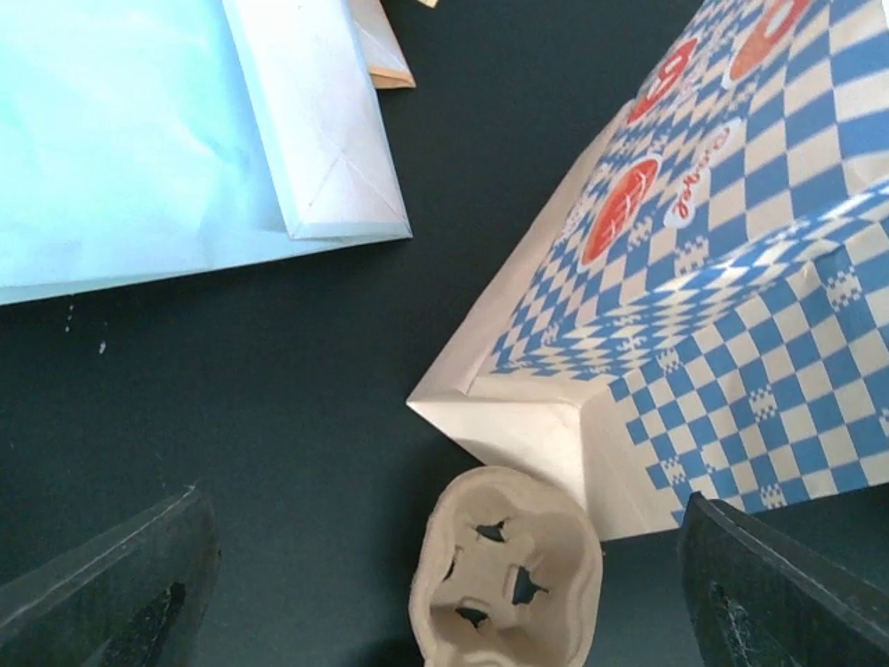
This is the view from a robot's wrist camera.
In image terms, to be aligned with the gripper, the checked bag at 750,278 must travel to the left.
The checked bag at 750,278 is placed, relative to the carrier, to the right in this shot.
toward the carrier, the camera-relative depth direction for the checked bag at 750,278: farther
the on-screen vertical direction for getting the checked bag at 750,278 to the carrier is down
